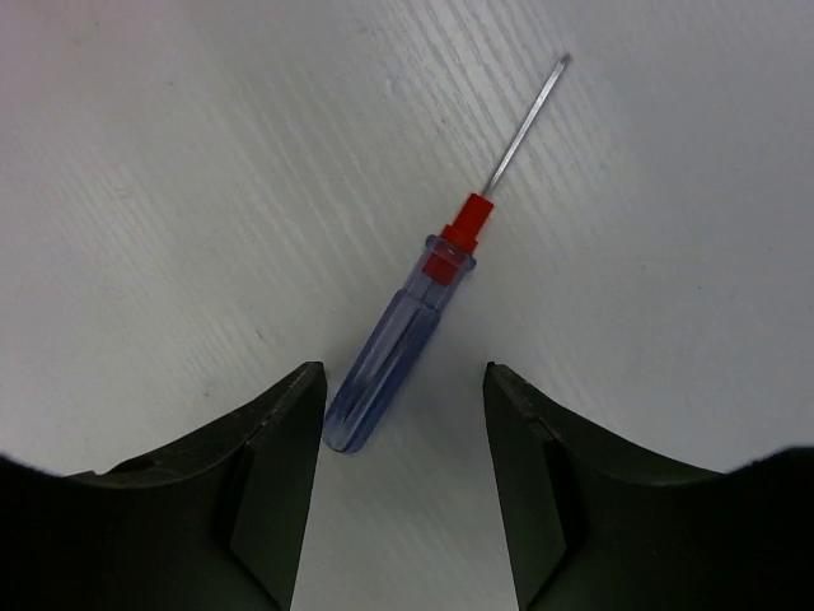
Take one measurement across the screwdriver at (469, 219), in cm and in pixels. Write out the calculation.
Physical size ≈ 13.3 cm
Edge pixels: (331, 447), (569, 57)
Size in the image = sqrt((569 - 331)^2 + (447 - 57)^2) = 457 px
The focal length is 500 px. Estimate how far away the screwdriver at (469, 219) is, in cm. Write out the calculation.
Distance = focal length * physical size / size in the image = 500 * 13.3 / 457 = 14.6 cm
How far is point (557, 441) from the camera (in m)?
0.085
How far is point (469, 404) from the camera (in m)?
0.152
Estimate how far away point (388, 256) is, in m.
0.148
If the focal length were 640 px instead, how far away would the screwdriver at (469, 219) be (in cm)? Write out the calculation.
Distance = focal length * physical size / size in the image = 640 * 13.3 / 457 = 18.6 cm
